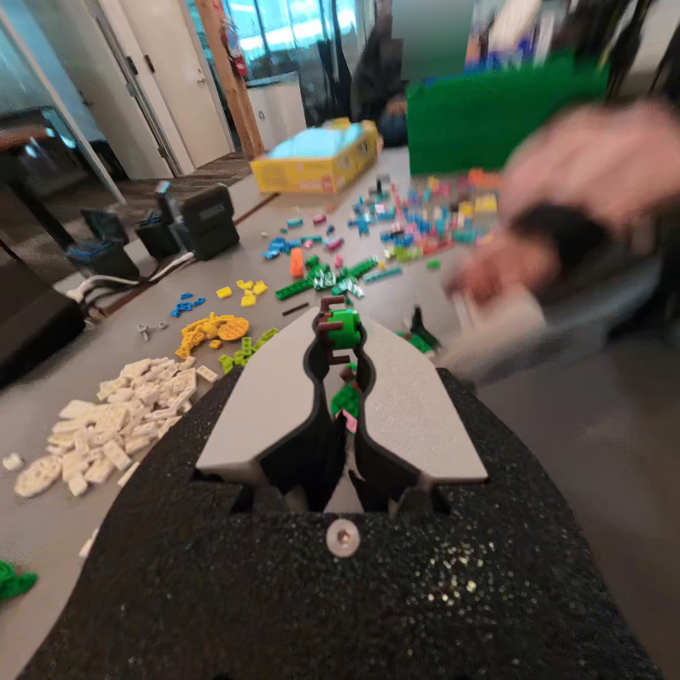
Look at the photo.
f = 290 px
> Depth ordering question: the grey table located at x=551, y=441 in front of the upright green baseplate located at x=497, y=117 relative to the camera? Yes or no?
yes
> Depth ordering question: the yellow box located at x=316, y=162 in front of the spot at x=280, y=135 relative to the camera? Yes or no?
yes
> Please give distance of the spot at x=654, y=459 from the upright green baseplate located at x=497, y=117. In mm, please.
529 mm
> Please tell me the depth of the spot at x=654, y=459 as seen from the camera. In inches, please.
6.7 in
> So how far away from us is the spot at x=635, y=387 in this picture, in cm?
20.3 cm
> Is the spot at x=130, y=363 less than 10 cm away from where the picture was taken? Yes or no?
no
